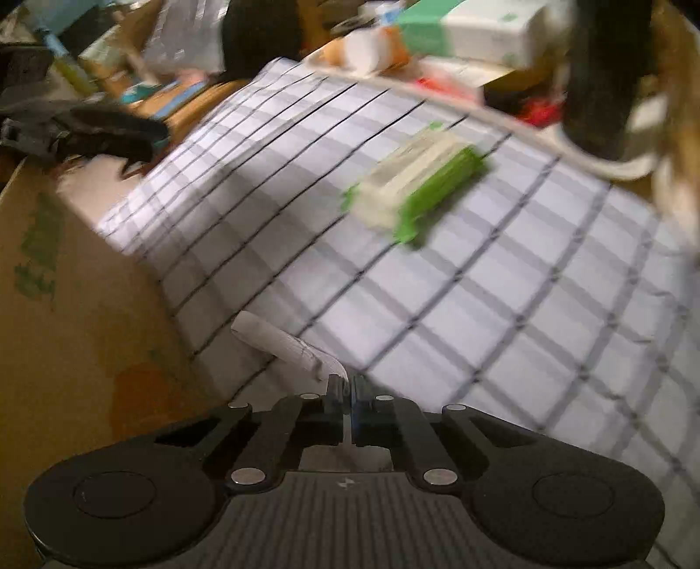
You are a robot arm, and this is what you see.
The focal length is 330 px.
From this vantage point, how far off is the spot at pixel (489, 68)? 20.9 cm
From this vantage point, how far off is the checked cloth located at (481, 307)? 17.1 cm
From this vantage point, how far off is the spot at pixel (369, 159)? 24.3 cm
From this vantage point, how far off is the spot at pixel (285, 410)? 8.7 cm
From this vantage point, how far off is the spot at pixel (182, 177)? 31.9 cm
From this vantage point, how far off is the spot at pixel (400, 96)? 27.2 cm
